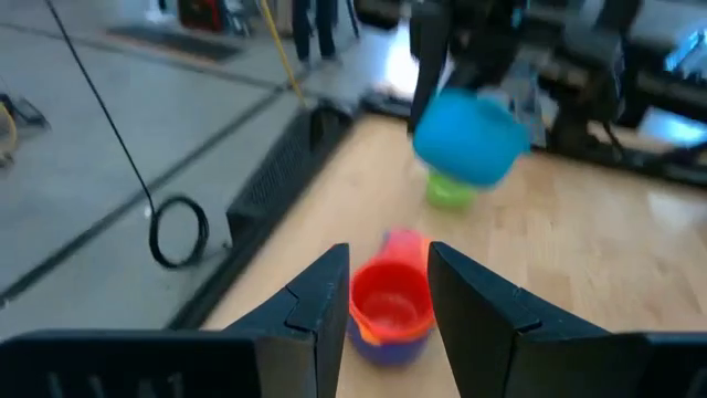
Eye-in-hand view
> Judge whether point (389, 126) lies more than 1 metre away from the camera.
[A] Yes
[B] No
B
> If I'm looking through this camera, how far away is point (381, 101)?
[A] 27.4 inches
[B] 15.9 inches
A
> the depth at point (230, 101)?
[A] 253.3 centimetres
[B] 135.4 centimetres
A
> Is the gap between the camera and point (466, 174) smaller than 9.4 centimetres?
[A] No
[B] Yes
A
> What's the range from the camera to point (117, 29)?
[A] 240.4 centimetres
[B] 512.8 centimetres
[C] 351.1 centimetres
C
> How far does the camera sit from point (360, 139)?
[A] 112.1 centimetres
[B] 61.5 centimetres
B
